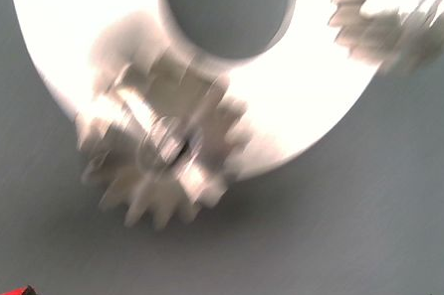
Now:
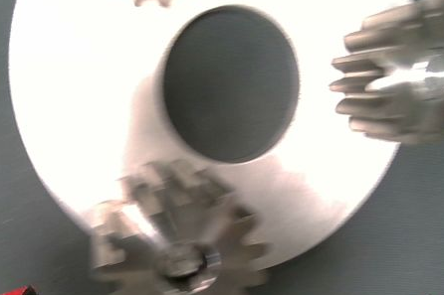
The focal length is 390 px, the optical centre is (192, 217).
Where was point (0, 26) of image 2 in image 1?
out of view
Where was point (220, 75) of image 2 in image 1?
out of view
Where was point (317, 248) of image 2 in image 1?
[281, 169]
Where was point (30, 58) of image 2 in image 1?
out of view
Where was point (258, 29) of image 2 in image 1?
out of view
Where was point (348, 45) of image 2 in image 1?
out of view
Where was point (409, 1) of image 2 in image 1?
out of view
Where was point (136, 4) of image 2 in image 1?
out of view
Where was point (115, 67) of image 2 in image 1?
out of view
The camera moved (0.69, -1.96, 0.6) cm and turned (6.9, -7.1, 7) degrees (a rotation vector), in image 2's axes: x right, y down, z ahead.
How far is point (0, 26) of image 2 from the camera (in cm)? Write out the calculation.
Same point in image 1: out of view, so can't triangulate
Depth by eye ≈ 11.4 cm
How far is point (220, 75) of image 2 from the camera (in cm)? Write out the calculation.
Same point in image 1: out of view, so can't triangulate
Depth by eye ≈ 13.1 cm
